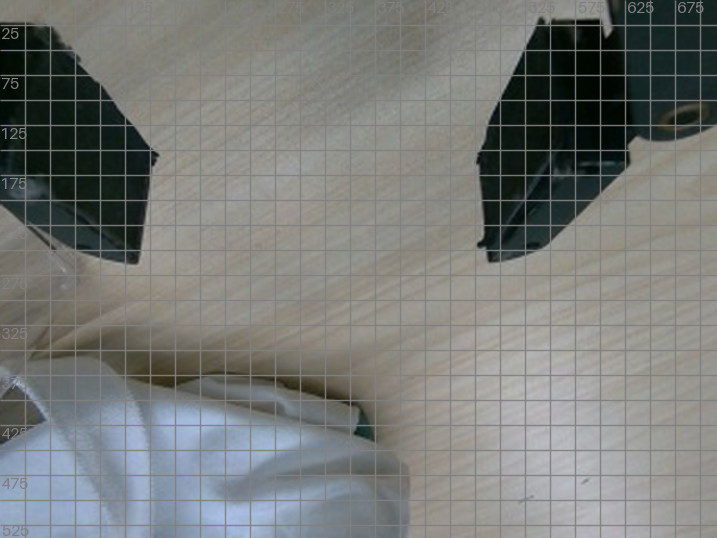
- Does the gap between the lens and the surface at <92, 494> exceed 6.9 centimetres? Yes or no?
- Yes.
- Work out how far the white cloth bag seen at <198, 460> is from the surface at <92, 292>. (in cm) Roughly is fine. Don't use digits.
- Seven centimetres.
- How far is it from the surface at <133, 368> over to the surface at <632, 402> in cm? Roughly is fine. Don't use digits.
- Twenty-two centimetres.
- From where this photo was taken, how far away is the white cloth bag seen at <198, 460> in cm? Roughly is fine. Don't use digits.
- Seventeen centimetres.
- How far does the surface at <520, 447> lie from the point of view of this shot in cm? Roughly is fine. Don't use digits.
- Twenty-four centimetres.
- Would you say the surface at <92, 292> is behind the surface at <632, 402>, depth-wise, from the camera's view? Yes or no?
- No.
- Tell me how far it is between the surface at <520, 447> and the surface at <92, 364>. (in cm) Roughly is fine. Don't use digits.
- Nineteen centimetres.
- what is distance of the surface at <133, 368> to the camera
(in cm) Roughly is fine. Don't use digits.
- Twenty centimetres.
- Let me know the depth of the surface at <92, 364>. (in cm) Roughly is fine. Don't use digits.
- Seventeen centimetres.
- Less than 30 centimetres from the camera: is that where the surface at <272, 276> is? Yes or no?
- Yes.
